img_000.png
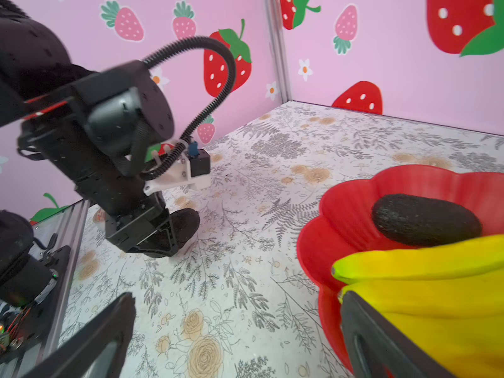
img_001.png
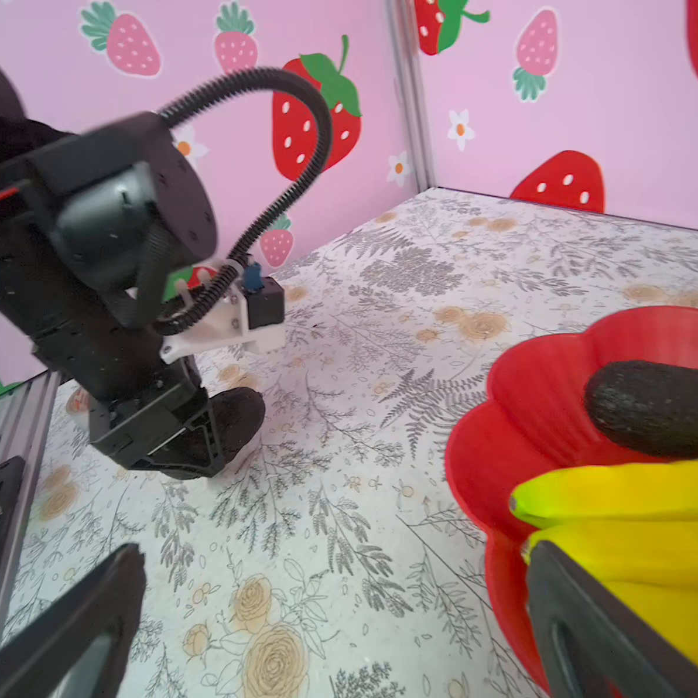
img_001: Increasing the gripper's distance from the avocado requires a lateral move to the left.
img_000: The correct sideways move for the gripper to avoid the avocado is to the left.
